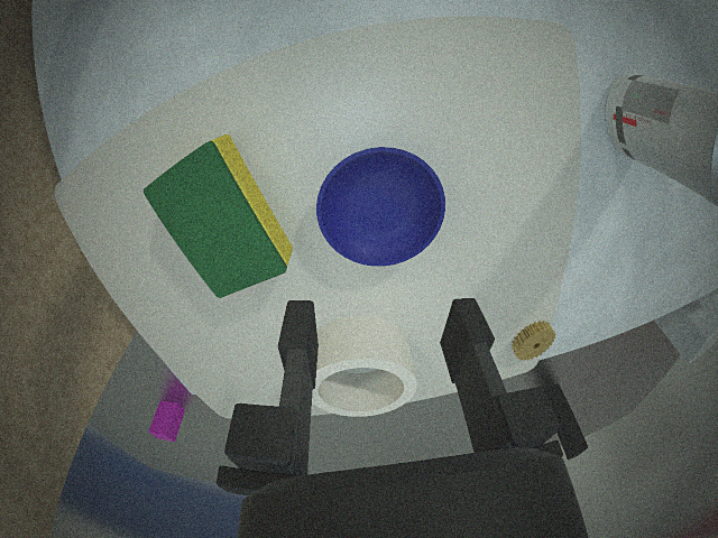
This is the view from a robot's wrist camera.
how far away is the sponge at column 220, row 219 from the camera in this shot Approximately 16.1 cm.
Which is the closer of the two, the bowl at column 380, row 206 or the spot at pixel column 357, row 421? The bowl at column 380, row 206 is the nearer one.
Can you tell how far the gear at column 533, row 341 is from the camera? I'd say 26.8 cm.
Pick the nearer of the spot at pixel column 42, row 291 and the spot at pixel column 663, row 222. That would be the spot at pixel column 663, row 222.
